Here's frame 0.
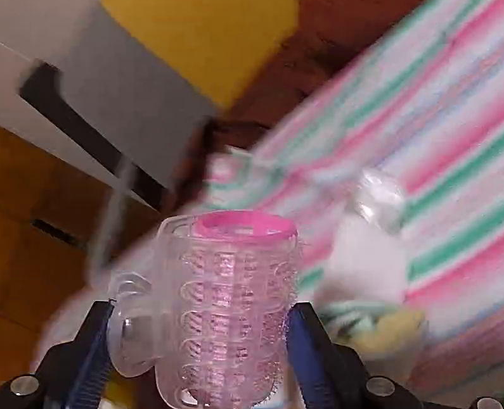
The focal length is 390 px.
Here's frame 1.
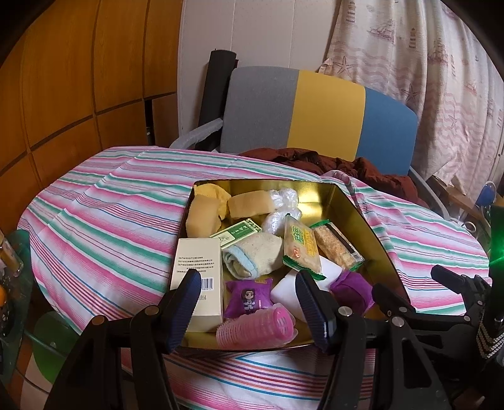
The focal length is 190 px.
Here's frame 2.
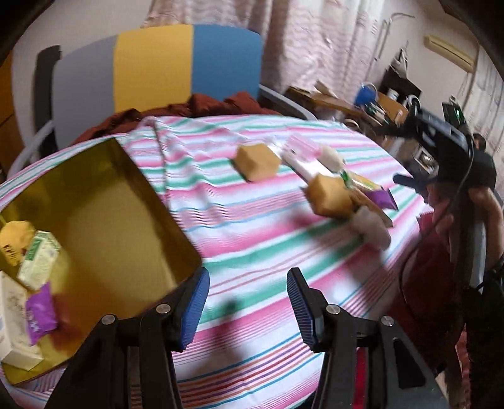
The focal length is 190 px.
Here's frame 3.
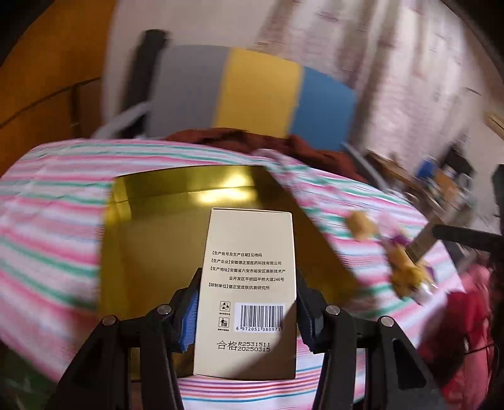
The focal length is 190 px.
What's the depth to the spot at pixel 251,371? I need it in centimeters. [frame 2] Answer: 12.6 cm
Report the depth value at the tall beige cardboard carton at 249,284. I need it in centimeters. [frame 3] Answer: 9.3 cm
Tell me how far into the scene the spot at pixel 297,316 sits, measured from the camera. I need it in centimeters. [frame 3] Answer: 8.6 cm
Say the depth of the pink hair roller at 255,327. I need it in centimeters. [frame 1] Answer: 13.4 cm
